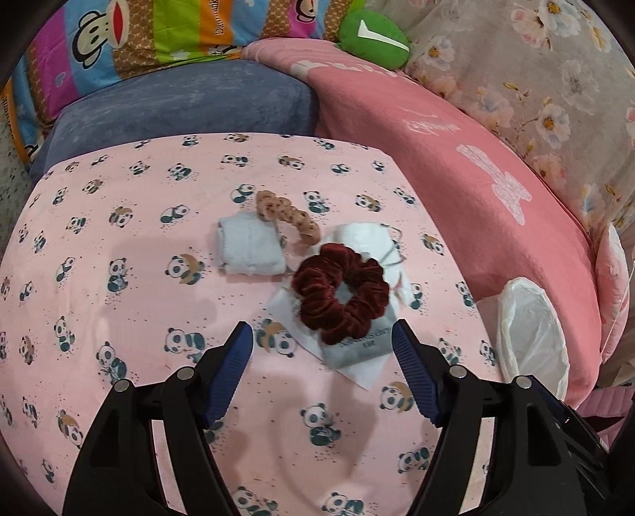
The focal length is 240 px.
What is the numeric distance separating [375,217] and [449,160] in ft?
0.788

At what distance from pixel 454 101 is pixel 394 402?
1.154 meters

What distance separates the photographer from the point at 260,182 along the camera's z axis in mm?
267

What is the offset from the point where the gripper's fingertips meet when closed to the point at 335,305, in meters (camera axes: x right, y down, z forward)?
(0.009, -0.004, 0.036)

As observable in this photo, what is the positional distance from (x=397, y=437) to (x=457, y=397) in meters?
0.143

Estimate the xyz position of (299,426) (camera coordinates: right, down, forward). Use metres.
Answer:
(-0.017, 0.122, 0.148)

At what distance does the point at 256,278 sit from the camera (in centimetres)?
20.3

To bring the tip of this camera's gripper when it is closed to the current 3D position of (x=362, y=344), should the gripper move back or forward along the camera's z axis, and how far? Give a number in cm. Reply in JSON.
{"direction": "forward", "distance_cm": 5.0}

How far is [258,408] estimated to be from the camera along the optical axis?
0.148m

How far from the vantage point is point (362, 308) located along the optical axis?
0.172 m

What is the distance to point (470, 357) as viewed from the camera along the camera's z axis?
215mm

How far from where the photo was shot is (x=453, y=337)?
22.4cm

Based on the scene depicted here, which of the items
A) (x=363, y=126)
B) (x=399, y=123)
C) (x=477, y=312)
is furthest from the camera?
(x=363, y=126)

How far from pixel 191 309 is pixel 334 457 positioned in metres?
0.161

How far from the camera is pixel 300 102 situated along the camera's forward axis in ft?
1.811

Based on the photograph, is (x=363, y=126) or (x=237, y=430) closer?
(x=237, y=430)

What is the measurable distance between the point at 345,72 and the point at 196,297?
0.685 meters

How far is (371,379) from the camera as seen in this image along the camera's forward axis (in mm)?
182

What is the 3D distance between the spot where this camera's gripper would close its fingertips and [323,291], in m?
0.041

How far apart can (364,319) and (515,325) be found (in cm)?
40.3

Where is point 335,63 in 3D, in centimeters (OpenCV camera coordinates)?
(3.7, -61.4, 58.0)

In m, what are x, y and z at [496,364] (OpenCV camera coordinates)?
(0.206, 0.124, 0.217)

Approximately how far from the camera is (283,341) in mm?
182

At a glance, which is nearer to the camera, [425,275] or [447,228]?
[425,275]

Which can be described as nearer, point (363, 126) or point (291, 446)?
point (291, 446)

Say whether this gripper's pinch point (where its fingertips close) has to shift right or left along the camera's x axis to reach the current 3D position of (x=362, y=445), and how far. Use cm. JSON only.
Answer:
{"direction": "right", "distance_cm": 3.1}

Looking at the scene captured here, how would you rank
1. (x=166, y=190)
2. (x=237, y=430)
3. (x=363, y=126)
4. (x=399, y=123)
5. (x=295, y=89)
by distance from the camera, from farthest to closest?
(x=295, y=89), (x=363, y=126), (x=399, y=123), (x=166, y=190), (x=237, y=430)
